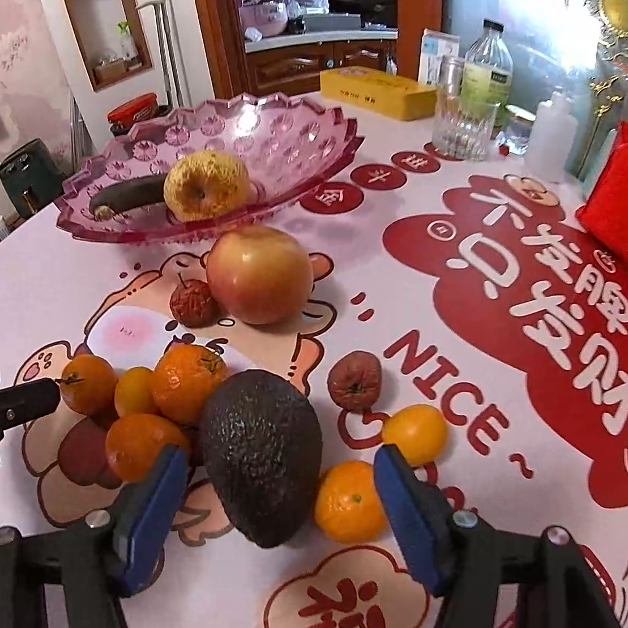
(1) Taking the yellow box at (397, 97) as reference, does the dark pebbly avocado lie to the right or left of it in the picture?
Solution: left
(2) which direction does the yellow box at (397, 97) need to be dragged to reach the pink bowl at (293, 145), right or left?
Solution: left
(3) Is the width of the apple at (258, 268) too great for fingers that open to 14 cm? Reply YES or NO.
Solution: NO
